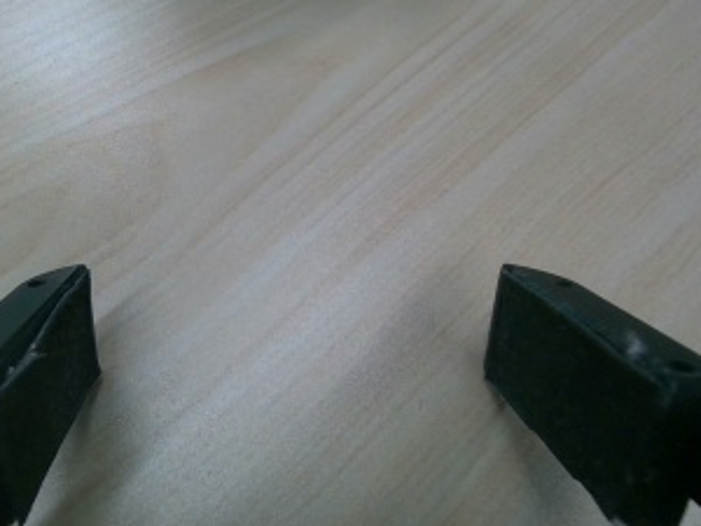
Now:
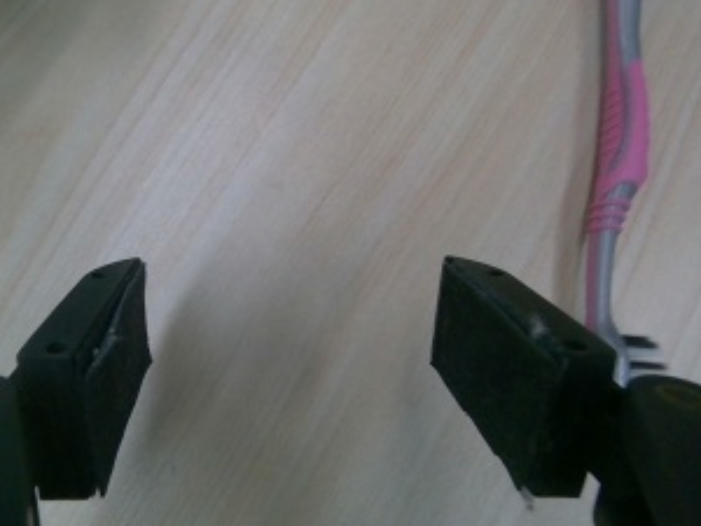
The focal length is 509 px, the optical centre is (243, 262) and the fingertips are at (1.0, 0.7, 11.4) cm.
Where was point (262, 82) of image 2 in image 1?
[545, 69]
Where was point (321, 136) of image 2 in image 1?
[609, 123]
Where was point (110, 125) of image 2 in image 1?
[390, 70]
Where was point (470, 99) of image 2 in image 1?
out of view
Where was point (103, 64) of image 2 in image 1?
[389, 27]
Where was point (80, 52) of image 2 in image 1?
[368, 16]
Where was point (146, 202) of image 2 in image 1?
[416, 137]
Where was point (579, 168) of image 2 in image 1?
out of view
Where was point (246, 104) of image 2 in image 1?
[527, 82]
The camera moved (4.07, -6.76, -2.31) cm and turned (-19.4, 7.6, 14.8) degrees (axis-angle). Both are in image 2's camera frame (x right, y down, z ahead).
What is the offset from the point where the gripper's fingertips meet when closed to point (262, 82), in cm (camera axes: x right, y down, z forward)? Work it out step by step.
In image 1: (545, 69)
Lens distortion: small
With the camera's turn undone = (545, 69) rotated by (19.4, -7.6, -14.8) degrees = (428, -225)
Shift in y = -225 - 82 = -307 px
Pixels from centre = -225 - 262 = -487 px
Depth = (focal length · move down - pixels from centre · move ahead) / shift = (509 · (-6.76) - (-487) · (-2.31)) / (-307) = (-3440.84 - 1124.97) / (-307) = -4565.81 / (-307) = 14.9 cm
Right of the camera = (x - centre x) · depth / focal length = (262 - 243) · 14.9 / 509 = 0.6 cm
Down from the camera = (y - centre y) · depth / focal length = (82 - 262) · 14.9 / 509 = -5.3 cm
Offset = (right, down, depth) - fingertips = (0.6, -5.3, 14.9) - (1.0, 0.7, 11.4) = (-0.4, -6.0, 3.5) cm
Would closing now pinch that exact spot? no
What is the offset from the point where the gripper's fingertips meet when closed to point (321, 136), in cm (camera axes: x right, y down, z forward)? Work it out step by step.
In image 1: (609, 123)
Lens distortion: small
With the camera's turn undone = (609, 123) rotated by (19.4, -7.6, -14.8) degrees = (500, -164)
Shift in y = -164 - 136 = -300 px
Pixels from centre = -164 - 262 = -426 px
Depth = (focal length · move down - pixels from centre · move ahead) / shift = (509 · (-6.76) - (-426) · (-2.31)) / (-300) = (-3440.84 - 984.06) / (-300) = -4424.9 / (-300) = 14.7 cm
Right of the camera = (x - centre x) · depth / focal length = (321 - 243) · 14.7 / 509 = 2.3 cm
Down from the camera = (y - centre y) · depth / focal length = (136 - 262) · 14.7 / 509 = -3.6 cm
Offset = (right, down, depth) - fingertips = (2.3, -3.6, 14.7) - (1.0, 0.7, 11.4) = (1.3, -4.3, 3.3) cm
Would closing now pinch that exact spot? no
